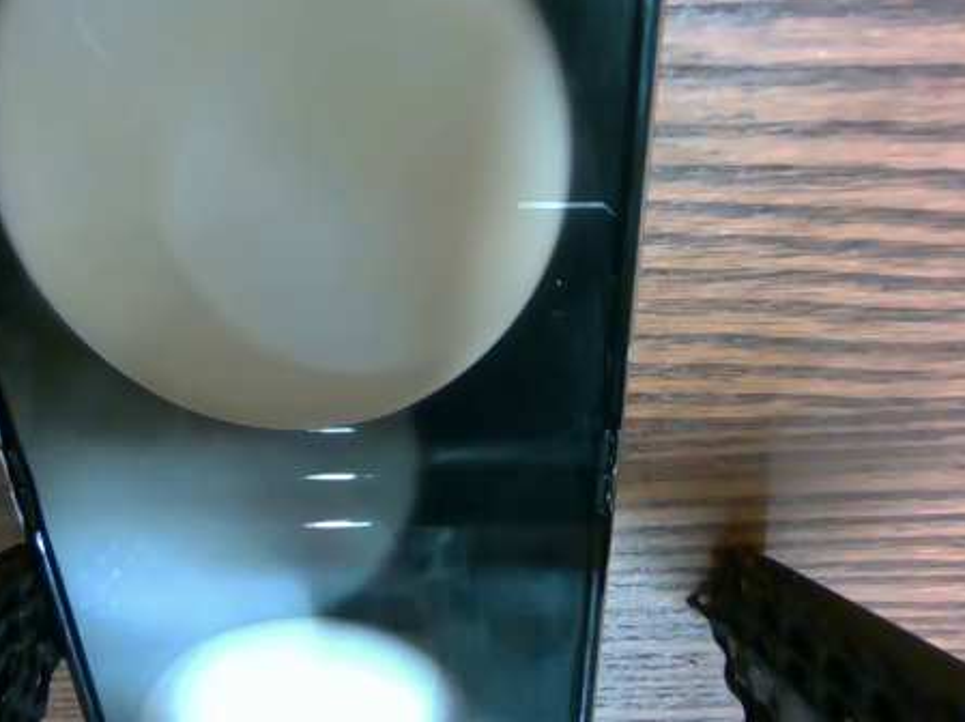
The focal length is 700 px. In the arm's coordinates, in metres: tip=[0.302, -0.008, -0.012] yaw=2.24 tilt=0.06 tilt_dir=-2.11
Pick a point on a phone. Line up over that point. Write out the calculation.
Phone: at (291, 336)
Going straight down, the gripper lands at: (392, 583)
Error right in the image ≈ -0.011 m
Error up in the image ≈ 0.039 m
Image right, in the arm's axes = (cos(yaw), sin(yaw)) = (cos(2.24), sin(2.24)) = (-0.620, 0.784)
Image up, in the arm's axes = (-sin(yaw), cos(yaw)) = (-0.784, -0.620)
Move = error right * image right + error up * image up = -0.011 * (-0.620, 0.784) + 0.039 * (-0.784, -0.620) = (-0.024, -0.033) m
Target = tip + move = (0.302, -0.008) + (-0.024, -0.033) = (0.278, -0.041) m
Length of the move = sqrt((-0.024)^2 + (-0.033)^2) = 0.041 m
Lined up already (within 0.02 m)? 0.041 >= 0.02, so no
